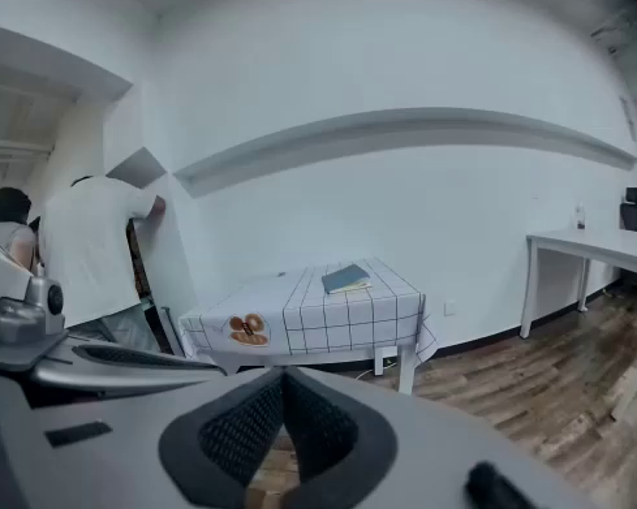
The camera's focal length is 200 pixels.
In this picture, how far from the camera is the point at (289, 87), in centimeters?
84.1 cm
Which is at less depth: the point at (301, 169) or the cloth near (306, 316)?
The cloth near (306, 316)
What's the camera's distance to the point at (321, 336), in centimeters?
54.0 cm
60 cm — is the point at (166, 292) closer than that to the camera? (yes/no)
No
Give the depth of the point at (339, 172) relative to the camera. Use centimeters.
104.6 cm
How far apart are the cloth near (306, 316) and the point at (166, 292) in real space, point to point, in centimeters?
104.2 cm
